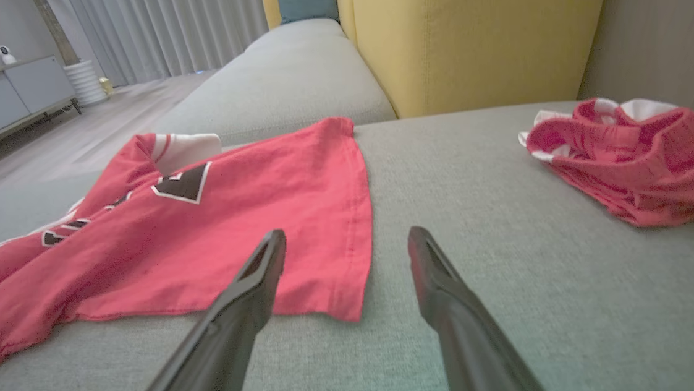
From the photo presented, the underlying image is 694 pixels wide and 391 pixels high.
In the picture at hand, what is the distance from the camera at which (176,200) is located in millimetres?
239

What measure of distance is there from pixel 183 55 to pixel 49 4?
1.168 metres

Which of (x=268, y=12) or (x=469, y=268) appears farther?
(x=268, y=12)

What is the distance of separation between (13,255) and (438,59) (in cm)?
57.2

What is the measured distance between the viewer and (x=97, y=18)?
3.166m

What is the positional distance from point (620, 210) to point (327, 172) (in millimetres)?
227

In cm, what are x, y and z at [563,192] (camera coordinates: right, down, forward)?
(17.0, -0.2, 24.0)

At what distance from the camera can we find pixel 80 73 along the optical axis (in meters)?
2.724

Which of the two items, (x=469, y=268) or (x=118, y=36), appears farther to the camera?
(x=118, y=36)

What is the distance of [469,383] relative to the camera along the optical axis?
0.199ft

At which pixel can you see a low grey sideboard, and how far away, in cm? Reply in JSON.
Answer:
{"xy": [2, 96], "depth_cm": 194.9}

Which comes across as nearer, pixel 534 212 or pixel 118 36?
pixel 534 212

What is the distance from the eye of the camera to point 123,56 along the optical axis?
3.378 m

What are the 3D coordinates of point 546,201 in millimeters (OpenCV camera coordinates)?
(153, 5, 233)

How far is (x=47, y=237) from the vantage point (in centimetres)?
21.9

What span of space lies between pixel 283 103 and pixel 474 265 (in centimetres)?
55.4

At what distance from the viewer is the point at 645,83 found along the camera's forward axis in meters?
0.452

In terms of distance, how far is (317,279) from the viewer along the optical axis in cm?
18.2
